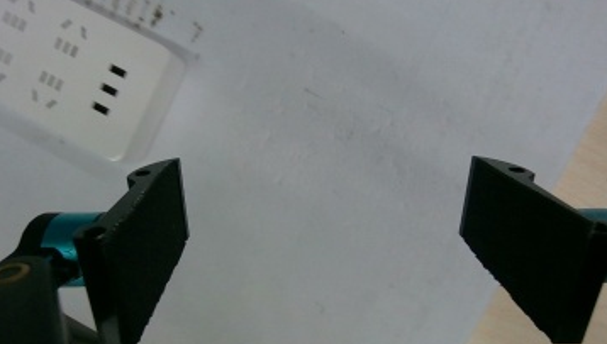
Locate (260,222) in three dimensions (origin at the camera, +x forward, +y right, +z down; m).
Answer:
(0.267, -0.032, 0.037)

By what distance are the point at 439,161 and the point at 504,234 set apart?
180 mm

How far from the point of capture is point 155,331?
0.27 meters

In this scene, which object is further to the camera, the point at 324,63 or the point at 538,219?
the point at 324,63

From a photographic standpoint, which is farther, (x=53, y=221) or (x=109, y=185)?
(x=109, y=185)

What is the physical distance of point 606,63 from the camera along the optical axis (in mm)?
257

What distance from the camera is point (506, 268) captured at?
0.295 ft

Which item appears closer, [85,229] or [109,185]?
[85,229]

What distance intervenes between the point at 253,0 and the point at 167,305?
0.23 metres

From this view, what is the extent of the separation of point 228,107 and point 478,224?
205mm

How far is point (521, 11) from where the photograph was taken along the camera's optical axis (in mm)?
259

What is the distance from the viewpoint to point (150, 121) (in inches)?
9.94

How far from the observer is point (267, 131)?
267 millimetres

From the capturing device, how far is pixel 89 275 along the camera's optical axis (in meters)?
0.06

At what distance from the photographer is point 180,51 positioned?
0.27 m

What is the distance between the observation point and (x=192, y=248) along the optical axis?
0.885ft

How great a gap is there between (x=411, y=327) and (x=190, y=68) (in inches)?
9.69

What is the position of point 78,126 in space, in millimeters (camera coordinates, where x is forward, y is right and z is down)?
(243, -152, -31)

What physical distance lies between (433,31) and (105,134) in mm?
235

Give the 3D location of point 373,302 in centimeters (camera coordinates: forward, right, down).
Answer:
(26.5, 5.0, 9.4)

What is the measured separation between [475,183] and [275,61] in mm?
196
